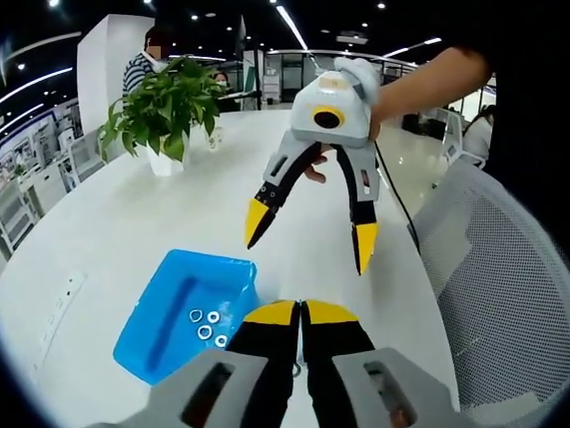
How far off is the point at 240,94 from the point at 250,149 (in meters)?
1.23

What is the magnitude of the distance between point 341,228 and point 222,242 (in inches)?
7.98

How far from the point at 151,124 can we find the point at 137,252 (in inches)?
12.40

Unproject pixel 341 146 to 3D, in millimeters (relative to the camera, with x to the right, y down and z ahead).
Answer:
(58, -69, 202)

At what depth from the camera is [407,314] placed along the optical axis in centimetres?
20.9

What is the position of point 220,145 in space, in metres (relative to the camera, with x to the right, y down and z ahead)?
(-0.244, -0.253, 0.728)

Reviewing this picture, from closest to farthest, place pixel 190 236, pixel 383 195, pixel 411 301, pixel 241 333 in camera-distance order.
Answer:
pixel 241 333
pixel 411 301
pixel 190 236
pixel 383 195

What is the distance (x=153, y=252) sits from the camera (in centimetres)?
30.9

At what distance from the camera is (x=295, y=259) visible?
0.30 meters

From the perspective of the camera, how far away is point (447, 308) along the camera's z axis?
8.47 inches

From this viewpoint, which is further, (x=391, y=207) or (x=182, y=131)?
(x=182, y=131)

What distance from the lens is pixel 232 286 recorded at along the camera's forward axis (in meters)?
0.25

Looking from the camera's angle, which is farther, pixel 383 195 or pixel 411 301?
pixel 383 195

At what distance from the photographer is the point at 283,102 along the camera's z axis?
5600 millimetres

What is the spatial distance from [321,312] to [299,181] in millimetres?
428

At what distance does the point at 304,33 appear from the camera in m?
3.86

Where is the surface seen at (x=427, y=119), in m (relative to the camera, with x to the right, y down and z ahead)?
(3.479, -2.315, 3.913)

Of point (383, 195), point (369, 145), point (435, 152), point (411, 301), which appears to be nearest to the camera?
point (369, 145)

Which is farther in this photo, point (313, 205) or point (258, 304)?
point (313, 205)

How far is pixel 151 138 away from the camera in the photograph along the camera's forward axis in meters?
0.41

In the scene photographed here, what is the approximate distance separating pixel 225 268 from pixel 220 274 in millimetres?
16

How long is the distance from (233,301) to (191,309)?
57 millimetres

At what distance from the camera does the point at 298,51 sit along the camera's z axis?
471.5cm
